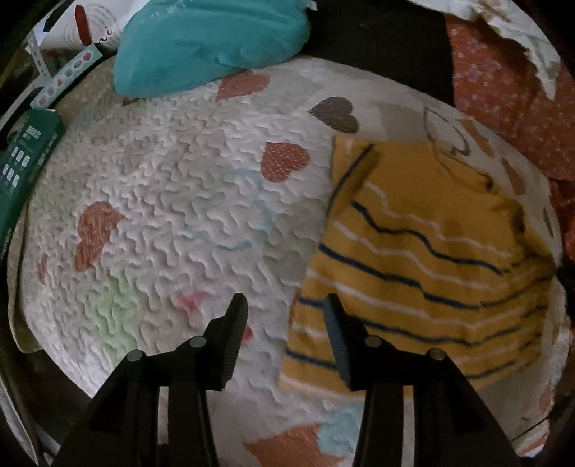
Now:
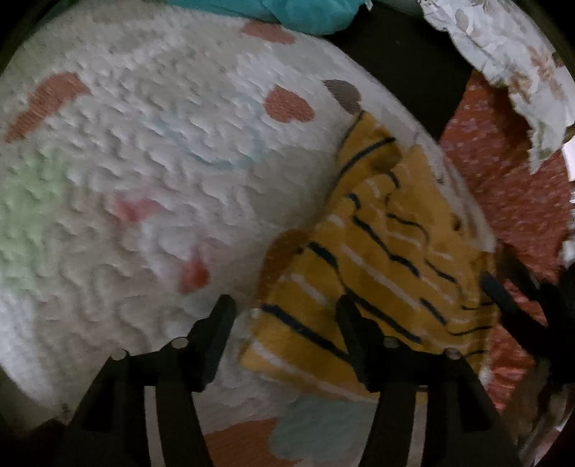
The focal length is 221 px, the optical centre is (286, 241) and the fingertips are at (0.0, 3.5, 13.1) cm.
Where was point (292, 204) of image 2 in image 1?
[306, 260]
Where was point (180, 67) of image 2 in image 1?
[182, 167]
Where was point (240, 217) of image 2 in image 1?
[265, 284]
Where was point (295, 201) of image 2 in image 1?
[308, 256]
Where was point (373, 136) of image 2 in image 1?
[352, 155]
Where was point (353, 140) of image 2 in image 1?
[339, 167]
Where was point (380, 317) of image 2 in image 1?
[397, 334]
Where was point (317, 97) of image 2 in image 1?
[307, 134]
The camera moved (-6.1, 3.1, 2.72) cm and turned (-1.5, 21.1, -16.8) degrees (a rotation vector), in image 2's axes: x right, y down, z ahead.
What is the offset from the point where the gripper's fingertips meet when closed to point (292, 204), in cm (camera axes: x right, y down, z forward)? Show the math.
Same point in image 1: (306, 260)
Lens distortion: small
Corrected for the turn = (306, 260) rotated by (1.5, -21.1, 16.8) degrees = (218, 248)
Parallax in x = 218 - 292 = -74 px
Pixels from centre = 218 - 286 = -68 px
Depth = (focal length * move right - pixels from centre * move ahead) / parallax = (221 * (-6.1) - (-68) * 2.72) / (-74) = (-1348.1 - (-184.96)) / (-74) = -1163.14 / (-74) = 15.7 cm
Right of the camera = (x - centre x) * depth / focal length = (292 - 286) * 15.7 / 221 = 0.4 cm
Down from the camera = (y - centre y) * depth / focal length = (204 - 241) * 15.7 / 221 = -2.6 cm
From the fingertips = (right, down, depth) - fingertips = (0.4, -2.6, 15.7) - (0.0, 3.5, 13.1) = (0.4, -6.1, 2.6) cm
Would the fingertips close on that exact spot? no
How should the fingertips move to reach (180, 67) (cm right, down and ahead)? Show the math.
Same point in image 1: (182, 167)
Lens distortion: too large to triangulate
Depth ≈ 13.9 cm
Right of the camera ≈ -9.8 cm
Down from the camera ≈ -16.1 cm
From the fingertips = (right, down, depth) - fingertips = (-9.8, -16.1, 13.9) - (0.0, 3.5, 13.1) = (-9.8, -19.6, 0.8) cm
Would the fingertips close on that exact spot? no
